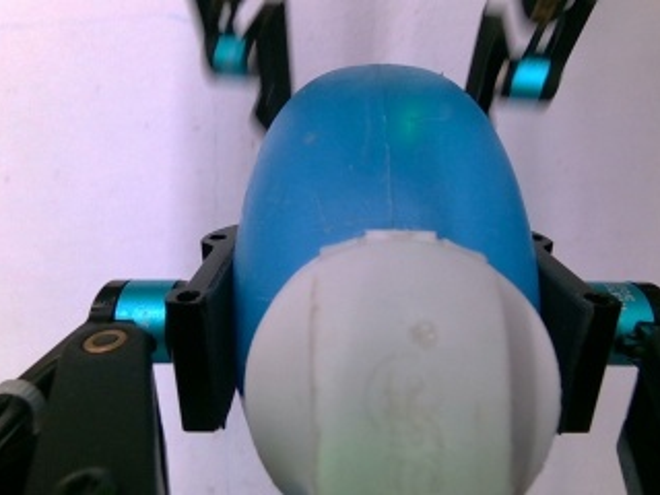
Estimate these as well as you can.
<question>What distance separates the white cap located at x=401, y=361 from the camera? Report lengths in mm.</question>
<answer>56mm</answer>
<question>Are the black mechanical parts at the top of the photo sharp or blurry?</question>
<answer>Blurry</answer>
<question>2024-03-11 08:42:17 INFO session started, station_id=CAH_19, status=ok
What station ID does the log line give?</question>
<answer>The station ID is CAH_19.</answer>
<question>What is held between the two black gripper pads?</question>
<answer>The gripper is holding a smooth, rounded blue object with a white end.</answer>
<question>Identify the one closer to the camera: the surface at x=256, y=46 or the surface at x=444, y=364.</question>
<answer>the surface at x=444, y=364</answer>
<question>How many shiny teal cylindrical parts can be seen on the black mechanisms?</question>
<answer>There are four shiny teal cylindrical parts.</answer>
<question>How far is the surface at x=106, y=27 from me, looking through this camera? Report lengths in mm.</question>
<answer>297mm</answer>
